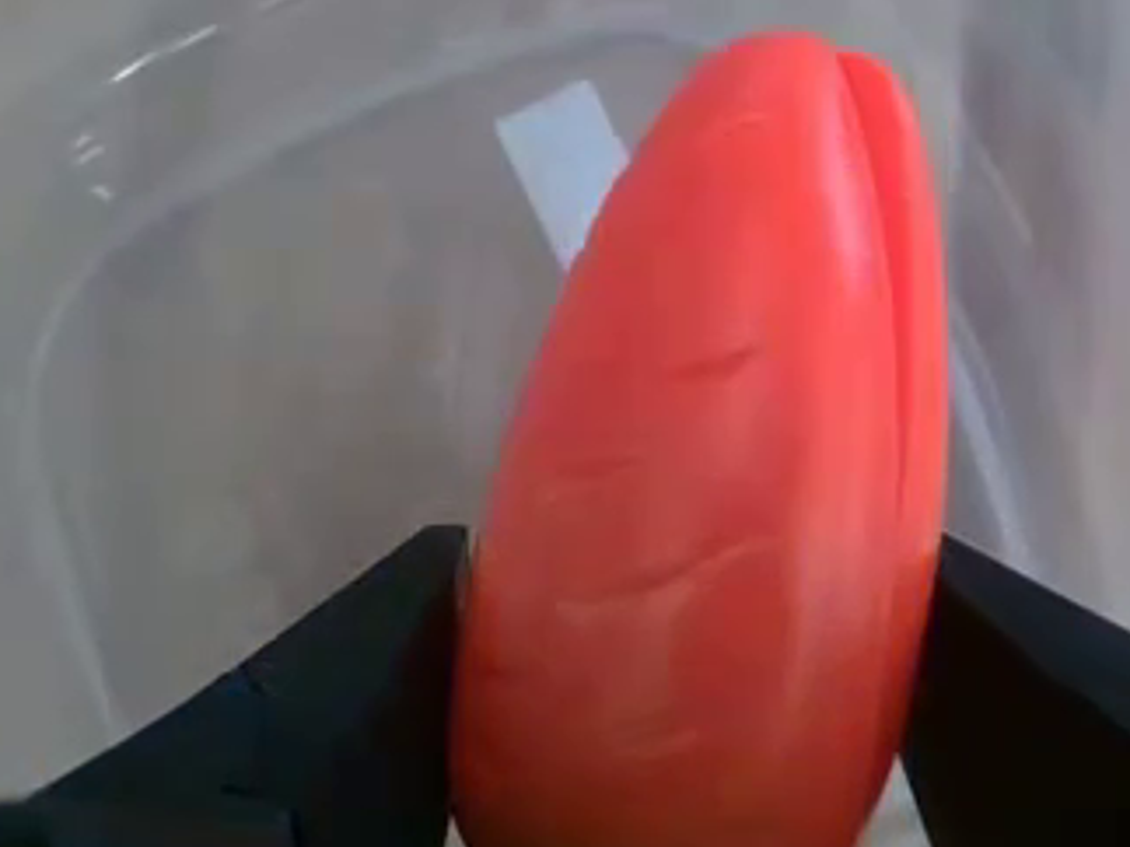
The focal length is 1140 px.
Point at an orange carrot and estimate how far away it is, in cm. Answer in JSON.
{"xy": [715, 477], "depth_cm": 8.1}
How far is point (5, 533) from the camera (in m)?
0.132
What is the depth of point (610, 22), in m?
0.131
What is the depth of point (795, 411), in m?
0.081
